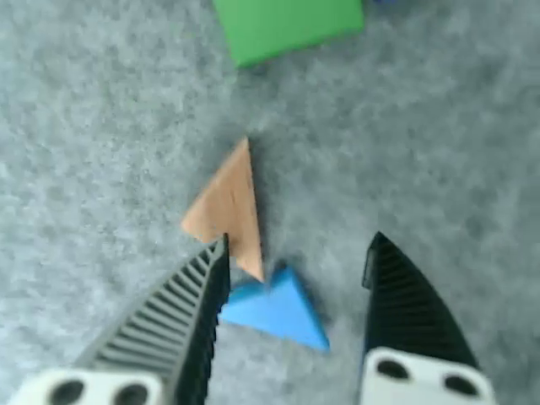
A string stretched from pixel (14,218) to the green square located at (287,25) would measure 4.1 inches.
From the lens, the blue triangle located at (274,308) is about 5.1 inches away.
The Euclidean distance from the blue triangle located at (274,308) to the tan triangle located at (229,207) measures 1.6 inches.
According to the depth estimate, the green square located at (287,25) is 3.7 inches from the camera.
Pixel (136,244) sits 4.9 inches from the camera.
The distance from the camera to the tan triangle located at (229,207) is 4.6 inches.
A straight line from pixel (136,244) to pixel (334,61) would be 3.3 inches long.
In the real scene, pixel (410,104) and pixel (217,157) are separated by 2.3 inches, point to point.
